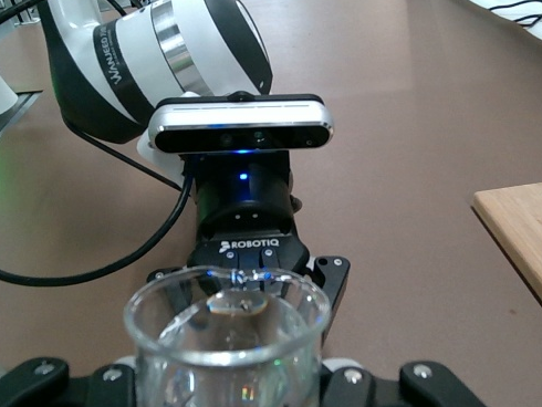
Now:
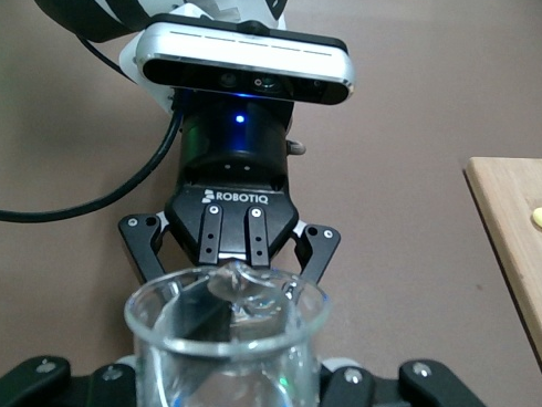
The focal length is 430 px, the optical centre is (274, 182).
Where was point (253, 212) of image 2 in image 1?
[266, 252]
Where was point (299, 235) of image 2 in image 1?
[312, 268]
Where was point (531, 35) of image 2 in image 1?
[509, 82]
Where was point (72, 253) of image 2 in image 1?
[111, 342]
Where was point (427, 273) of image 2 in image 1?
[456, 307]
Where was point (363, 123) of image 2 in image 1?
[367, 183]
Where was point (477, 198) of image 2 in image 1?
[490, 229]
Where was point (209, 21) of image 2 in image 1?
[204, 98]
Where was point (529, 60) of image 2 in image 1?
[512, 102]
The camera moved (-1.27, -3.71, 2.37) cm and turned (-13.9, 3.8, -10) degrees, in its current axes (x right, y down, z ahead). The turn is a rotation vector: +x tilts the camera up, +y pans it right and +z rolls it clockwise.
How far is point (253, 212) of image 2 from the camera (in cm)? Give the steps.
Match in image 1: (266, 252)
Lens distortion: small
Corrected for the turn = (266, 252) rotated by (13.9, -3.8, 10) degrees = (235, 143)
Disparity in y = 143 - 212 = -69 px
Pixels from centre = 143 - 182 = -39 px
Depth = (focal length * move down - pixels from centre * move ahead) / disparity = (430 * (-3.71) - (-39) * 2.37) / (-69) = (-1595.3 - (-92.43)) / (-69) = -1502.87 / (-69) = 21.8 cm
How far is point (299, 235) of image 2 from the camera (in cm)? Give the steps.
Match in image 1: (312, 268)
Lens distortion: small
Corrected for the turn = (312, 268) rotated by (13.9, -3.8, 10) degrees = (277, 166)
Disparity in y = 166 - 235 = -69 px
Pixels from centre = 166 - 182 = -16 px
Depth = (focal length * move down - pixels from centre * move ahead) / disparity = (430 * (-3.71) - (-16) * 2.37) / (-69) = (-1595.3 - (-37.92)) / (-69) = -1557.38 / (-69) = 22.6 cm
